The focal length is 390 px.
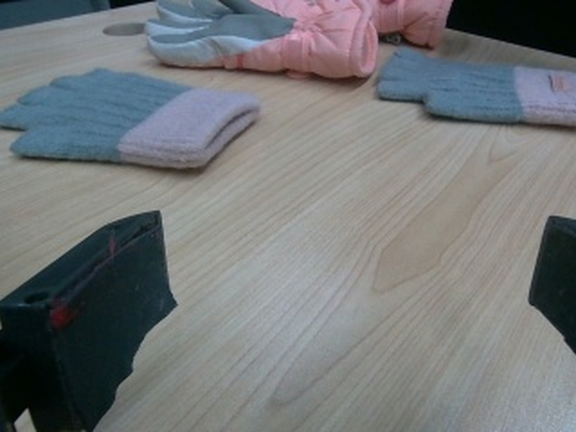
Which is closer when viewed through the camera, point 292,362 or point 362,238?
point 292,362

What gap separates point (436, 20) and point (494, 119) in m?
0.146

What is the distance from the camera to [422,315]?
0.147m

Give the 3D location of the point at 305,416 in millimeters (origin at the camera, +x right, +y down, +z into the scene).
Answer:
(5, 62, 121)

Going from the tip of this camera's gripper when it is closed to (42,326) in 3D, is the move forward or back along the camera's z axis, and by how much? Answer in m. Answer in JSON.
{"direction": "back", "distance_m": 0.054}

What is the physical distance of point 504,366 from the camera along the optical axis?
130mm

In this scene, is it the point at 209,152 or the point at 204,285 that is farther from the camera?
the point at 209,152

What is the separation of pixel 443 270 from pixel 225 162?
13.3cm

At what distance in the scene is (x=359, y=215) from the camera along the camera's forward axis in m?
0.192

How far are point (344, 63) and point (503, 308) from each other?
0.210 metres

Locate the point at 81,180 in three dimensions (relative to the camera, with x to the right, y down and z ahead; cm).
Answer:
(-11.0, -1.9, 21.7)

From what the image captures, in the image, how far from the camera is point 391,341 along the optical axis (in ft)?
0.457

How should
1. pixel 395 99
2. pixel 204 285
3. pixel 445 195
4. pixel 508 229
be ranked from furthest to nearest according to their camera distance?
pixel 395 99, pixel 445 195, pixel 508 229, pixel 204 285

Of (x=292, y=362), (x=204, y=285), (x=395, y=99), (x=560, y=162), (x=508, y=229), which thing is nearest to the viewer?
(x=292, y=362)

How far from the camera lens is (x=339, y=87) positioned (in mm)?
309

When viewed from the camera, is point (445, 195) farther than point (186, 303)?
Yes

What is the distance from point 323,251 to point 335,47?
179 millimetres

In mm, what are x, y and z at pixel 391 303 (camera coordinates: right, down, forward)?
(41, 34, 152)

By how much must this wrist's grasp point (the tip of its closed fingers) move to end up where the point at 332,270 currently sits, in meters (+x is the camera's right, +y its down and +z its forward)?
(0.002, 0.016, 0.053)

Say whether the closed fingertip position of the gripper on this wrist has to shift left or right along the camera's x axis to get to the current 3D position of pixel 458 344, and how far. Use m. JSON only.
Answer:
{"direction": "right", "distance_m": 0.045}

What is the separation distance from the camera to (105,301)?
0.234 feet

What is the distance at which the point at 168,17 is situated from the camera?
1.208 feet

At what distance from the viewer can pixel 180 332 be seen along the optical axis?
14.5cm

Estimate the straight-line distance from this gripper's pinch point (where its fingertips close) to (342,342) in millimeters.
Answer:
47

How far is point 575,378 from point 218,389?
12.0cm

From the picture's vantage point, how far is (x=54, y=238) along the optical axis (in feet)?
0.599

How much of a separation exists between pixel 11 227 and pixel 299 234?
0.134 metres
